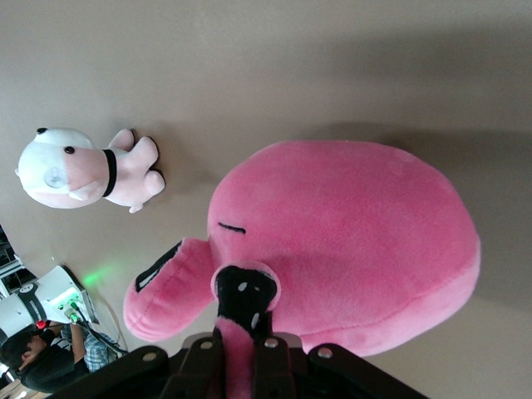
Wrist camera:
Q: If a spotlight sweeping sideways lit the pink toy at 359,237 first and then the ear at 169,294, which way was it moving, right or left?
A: left
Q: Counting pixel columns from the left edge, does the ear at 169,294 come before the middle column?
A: yes
